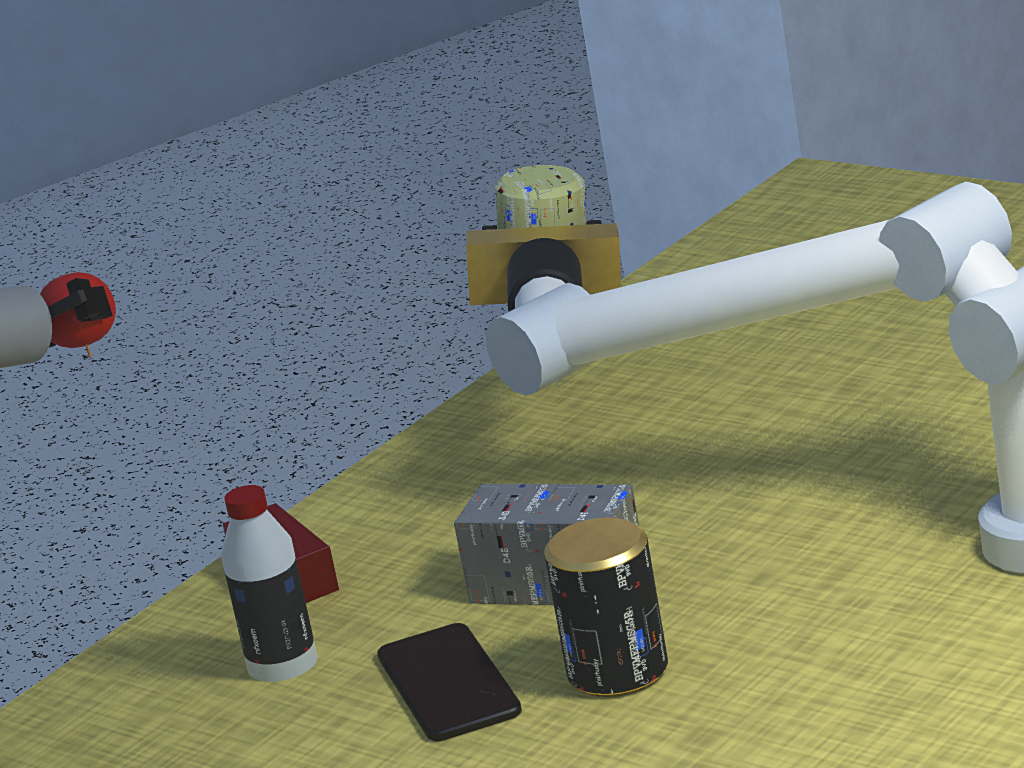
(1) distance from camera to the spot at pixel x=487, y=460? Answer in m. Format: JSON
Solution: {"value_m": 2.69}
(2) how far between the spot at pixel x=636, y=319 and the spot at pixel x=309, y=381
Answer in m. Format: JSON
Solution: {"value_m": 2.43}
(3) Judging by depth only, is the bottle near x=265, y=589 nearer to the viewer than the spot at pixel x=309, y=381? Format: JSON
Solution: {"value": true}
